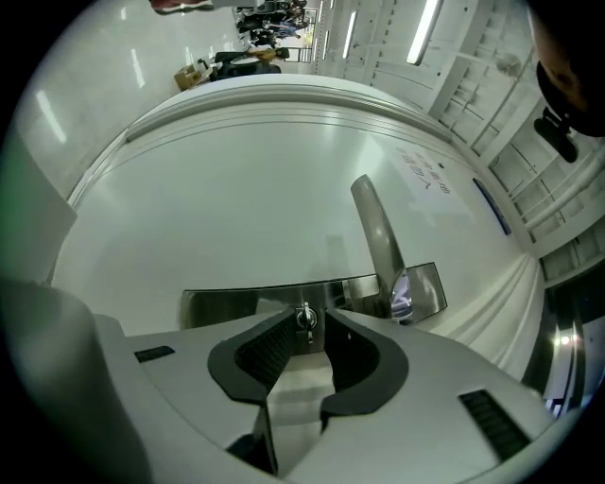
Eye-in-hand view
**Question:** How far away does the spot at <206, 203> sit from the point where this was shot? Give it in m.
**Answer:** roughly 0.186m

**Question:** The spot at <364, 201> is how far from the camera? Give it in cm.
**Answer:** roughly 13.5cm

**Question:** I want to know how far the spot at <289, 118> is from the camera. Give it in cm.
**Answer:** roughly 34.5cm

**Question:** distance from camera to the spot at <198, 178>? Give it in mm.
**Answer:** roughly 210mm

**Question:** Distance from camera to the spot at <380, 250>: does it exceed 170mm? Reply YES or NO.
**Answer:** NO

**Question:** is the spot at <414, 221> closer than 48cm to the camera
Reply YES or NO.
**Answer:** YES

